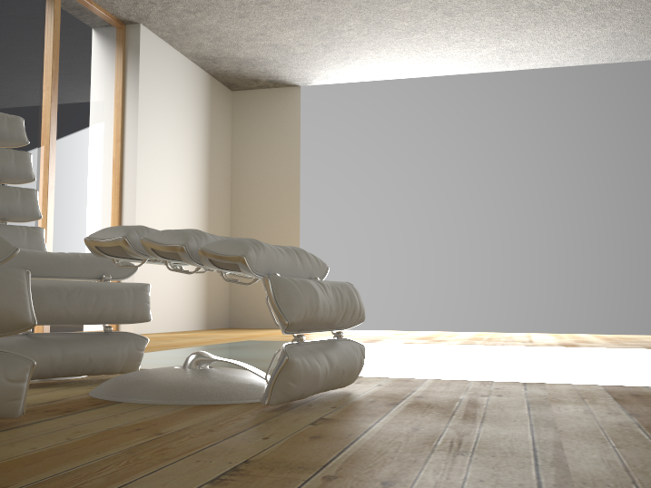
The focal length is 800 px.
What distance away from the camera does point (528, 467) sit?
1.21 metres

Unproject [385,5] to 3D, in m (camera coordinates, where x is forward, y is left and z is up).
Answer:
(5.97, -0.44, 1.76)

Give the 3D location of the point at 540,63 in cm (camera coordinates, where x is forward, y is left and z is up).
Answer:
(743, -195, 165)

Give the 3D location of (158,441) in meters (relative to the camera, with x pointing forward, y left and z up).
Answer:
(1.37, 0.29, -0.34)

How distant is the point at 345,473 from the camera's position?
44.8 inches

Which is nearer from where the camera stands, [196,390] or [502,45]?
[196,390]

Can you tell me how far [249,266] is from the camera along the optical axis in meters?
1.83

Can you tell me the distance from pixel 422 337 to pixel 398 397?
4.05 metres

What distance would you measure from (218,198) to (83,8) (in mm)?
2599

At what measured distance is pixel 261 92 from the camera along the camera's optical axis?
8.23 m

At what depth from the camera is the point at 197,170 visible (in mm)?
7366

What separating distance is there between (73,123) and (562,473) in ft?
16.4

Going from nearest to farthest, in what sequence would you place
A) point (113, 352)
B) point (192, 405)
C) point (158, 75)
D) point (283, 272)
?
point (192, 405) < point (283, 272) < point (113, 352) < point (158, 75)

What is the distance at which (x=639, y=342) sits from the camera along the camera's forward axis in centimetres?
571

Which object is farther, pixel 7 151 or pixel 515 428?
pixel 7 151

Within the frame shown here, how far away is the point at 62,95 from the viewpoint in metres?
5.42

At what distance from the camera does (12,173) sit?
295 centimetres

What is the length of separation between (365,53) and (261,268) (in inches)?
216

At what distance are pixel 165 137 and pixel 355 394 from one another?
4933mm

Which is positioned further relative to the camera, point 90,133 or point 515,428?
point 90,133

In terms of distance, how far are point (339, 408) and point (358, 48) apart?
5.52 m

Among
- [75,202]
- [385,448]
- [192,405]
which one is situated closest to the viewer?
[385,448]

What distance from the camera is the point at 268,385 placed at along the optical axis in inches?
69.7
